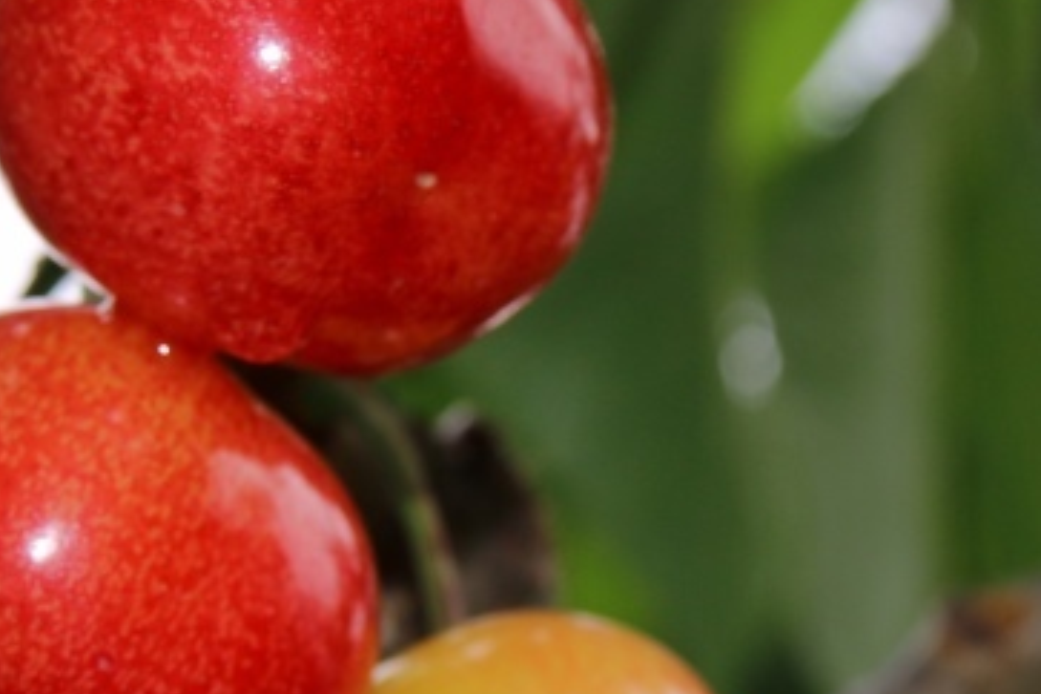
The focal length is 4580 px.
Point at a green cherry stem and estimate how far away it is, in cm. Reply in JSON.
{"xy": [382, 477], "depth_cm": 18.0}
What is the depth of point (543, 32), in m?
0.17
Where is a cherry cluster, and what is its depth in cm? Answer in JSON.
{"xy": [202, 534], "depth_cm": 16.1}
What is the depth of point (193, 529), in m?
0.16
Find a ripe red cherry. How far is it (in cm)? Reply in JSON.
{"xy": [291, 87], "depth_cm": 16.1}
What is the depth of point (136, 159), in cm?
16.1
